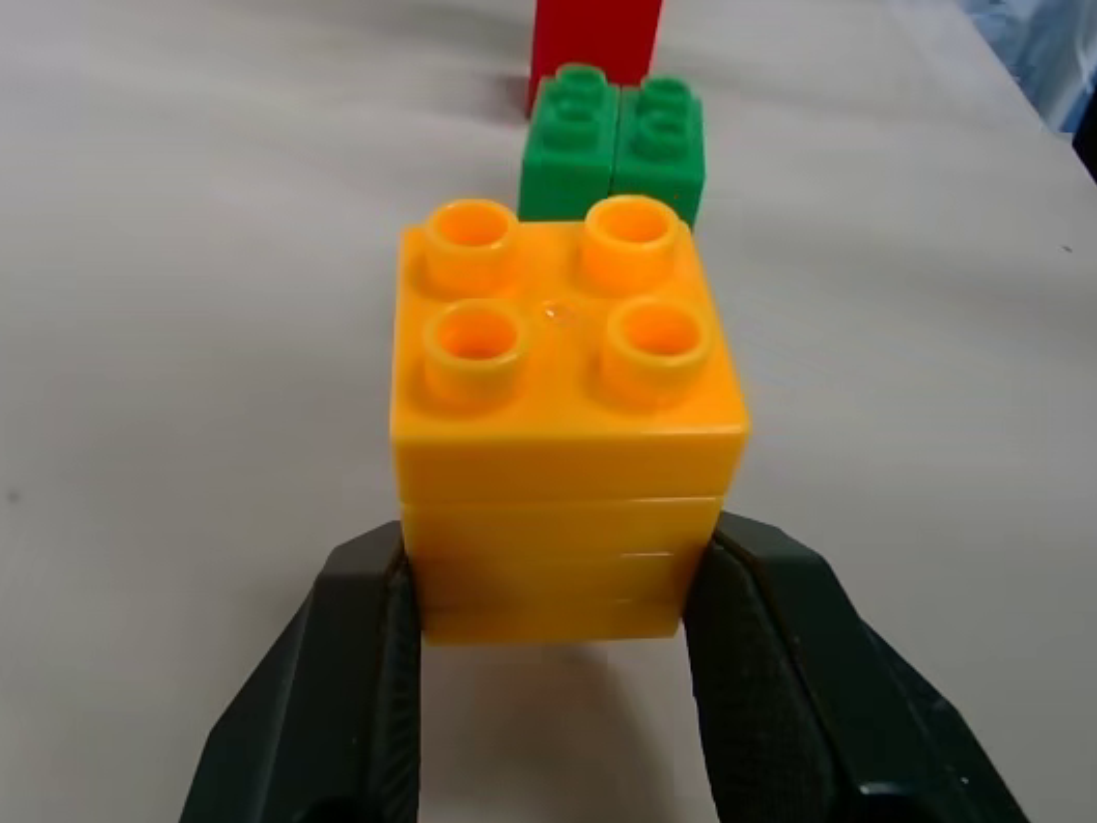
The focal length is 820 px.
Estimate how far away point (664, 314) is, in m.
0.078
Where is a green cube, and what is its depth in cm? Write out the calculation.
Pixel: (573, 125)
Edge pixels: (526, 139), (613, 148)
Size in pixels = sqrt((613 - 526)^2 + (148 - 139)^2) = 87 px
Real size ≈ 1.6 cm
Depth = focal length * real size / size in pixels = 820 * 1.6 / 87 = 15.1 cm
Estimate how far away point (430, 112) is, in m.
0.220
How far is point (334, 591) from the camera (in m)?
0.079
